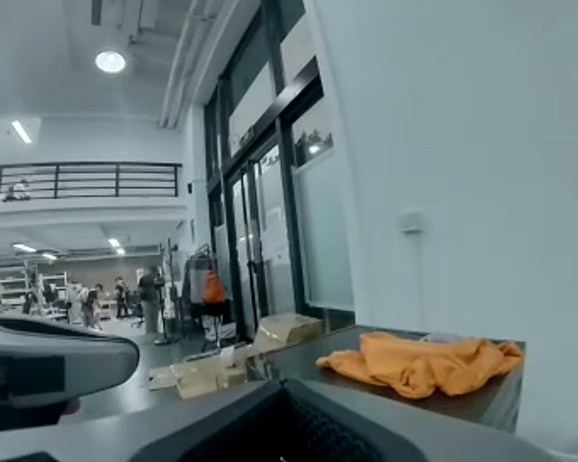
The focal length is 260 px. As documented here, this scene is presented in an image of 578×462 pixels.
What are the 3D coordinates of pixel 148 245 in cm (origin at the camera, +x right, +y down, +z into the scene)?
(-300.0, 27.1, 509.6)

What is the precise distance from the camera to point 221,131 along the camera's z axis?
373.3 cm

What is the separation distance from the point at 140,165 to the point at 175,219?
1234mm

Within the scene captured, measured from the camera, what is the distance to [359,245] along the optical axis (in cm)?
131.3

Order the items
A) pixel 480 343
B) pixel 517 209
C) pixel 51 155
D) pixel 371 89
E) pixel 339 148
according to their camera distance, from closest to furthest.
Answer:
1. pixel 480 343
2. pixel 517 209
3. pixel 371 89
4. pixel 339 148
5. pixel 51 155

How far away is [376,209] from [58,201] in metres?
4.929

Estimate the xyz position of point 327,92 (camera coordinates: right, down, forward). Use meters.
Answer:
(0.232, -0.841, 1.477)

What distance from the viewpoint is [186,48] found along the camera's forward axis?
11.115 feet

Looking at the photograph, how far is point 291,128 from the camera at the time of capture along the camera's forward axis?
96.66 inches

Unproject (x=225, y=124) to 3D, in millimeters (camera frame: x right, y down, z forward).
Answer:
(-954, -1626, 3748)

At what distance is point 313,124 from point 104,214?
13.002ft

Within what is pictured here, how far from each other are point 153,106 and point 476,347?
565.2 centimetres

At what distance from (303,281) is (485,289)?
1675 mm

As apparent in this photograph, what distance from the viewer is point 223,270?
13.126 ft

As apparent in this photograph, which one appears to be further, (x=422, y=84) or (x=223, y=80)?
(x=223, y=80)

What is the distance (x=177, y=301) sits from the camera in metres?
3.886

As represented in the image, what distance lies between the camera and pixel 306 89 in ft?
6.720

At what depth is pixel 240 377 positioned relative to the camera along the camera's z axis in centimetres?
144.9

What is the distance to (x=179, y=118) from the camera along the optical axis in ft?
15.063

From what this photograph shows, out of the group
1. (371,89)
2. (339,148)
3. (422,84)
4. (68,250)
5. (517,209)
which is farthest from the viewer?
(68,250)

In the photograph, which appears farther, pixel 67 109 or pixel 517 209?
pixel 67 109

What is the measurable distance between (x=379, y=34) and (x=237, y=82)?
9.493ft
